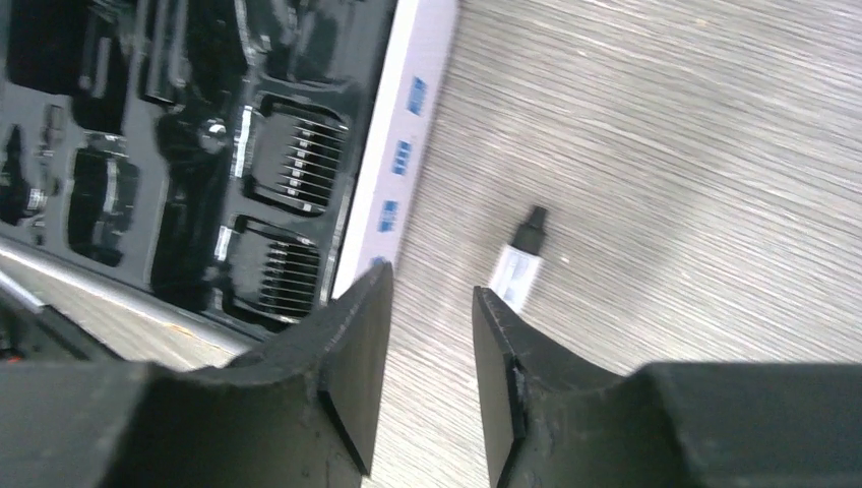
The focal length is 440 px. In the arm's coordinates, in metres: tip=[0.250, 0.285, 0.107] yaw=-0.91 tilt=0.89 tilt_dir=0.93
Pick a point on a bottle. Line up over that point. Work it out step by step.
Bottle: pixel (518, 263)
Going straight down, the gripper lands at: (482, 270)
Offset right in the image ≈ 0.019 m
Offset up in the image ≈ 0.004 m
Image right, in the arm's axes = (cos(yaw), sin(yaw)) = (cos(-0.91), sin(-0.91)) = (0.614, -0.790)
Image up, in the arm's axes = (-sin(yaw), cos(yaw)) = (0.790, 0.614)
Move = offset right * image right + offset up * image up = 0.019 * (0.614, -0.790) + 0.004 * (0.790, 0.614) = (0.015, -0.013) m
Goal = tip + move = (0.250, 0.285) + (0.015, -0.013) = (0.265, 0.272) m
Length of the move = sqrt(0.015^2 + (-0.013)^2) = 0.01985 m
Lined up before moving (within 0.02 m)? 0.01985 < 0.02, so yes
